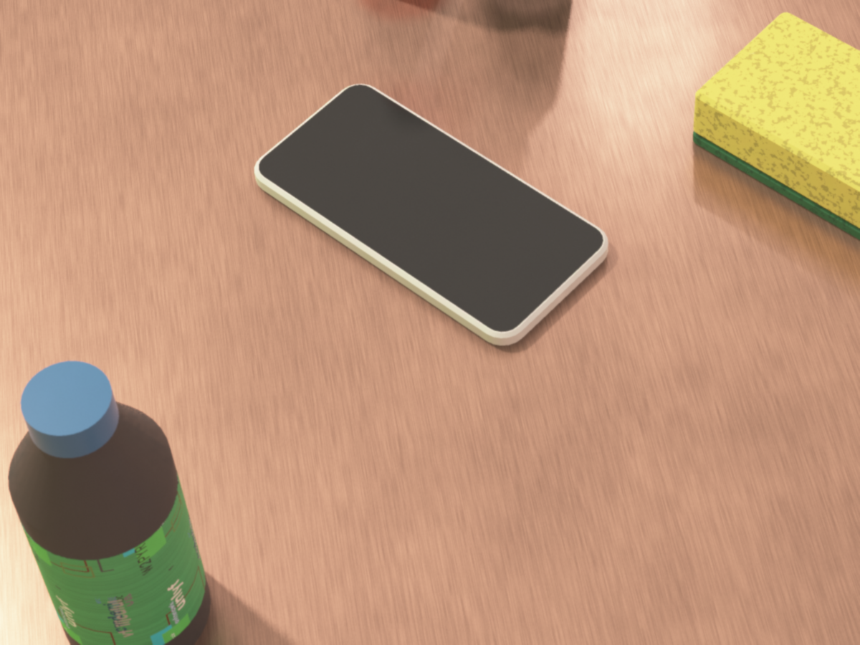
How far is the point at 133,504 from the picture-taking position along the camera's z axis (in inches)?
27.54

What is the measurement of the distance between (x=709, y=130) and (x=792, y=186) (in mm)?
45

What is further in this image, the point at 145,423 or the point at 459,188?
the point at 459,188

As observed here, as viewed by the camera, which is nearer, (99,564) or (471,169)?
(99,564)

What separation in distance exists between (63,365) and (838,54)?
1.274ft

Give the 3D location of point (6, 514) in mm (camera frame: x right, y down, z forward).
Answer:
(-166, 75, 820)

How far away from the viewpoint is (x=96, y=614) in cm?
73.9

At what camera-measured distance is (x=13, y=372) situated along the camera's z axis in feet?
2.83

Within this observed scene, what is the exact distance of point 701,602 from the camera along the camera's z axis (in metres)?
0.78

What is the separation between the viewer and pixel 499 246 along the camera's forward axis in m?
0.88

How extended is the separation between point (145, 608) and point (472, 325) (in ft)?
0.64

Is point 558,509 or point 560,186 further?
point 560,186

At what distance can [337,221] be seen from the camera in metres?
0.89

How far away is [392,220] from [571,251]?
7.8 centimetres

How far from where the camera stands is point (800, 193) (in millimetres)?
887

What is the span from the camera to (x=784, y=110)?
34.84 inches

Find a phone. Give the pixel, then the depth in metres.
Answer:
[433, 213], 0.892 metres

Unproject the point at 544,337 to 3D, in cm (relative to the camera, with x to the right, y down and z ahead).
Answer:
(4.7, 0.6, 85.8)
